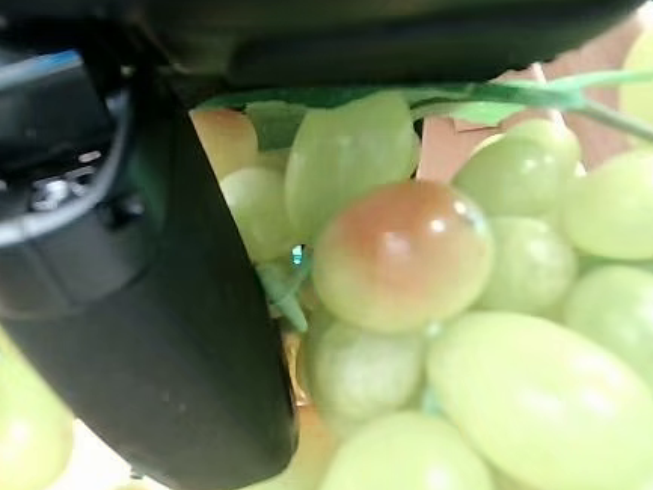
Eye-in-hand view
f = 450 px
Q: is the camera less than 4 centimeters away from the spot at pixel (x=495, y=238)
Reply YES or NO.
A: NO.
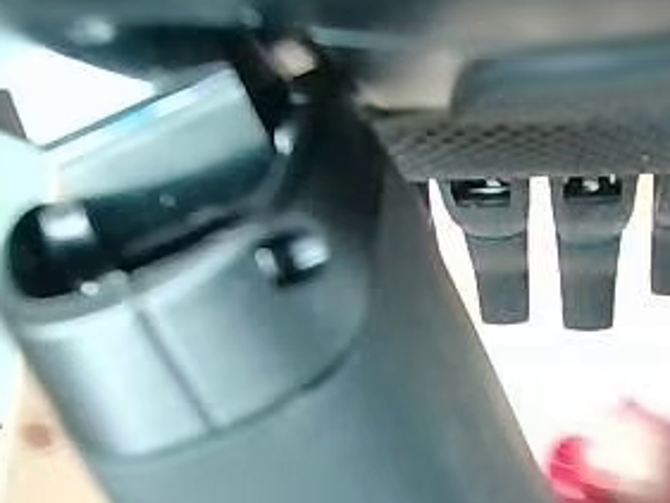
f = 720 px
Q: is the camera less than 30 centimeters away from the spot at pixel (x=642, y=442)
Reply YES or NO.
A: YES.
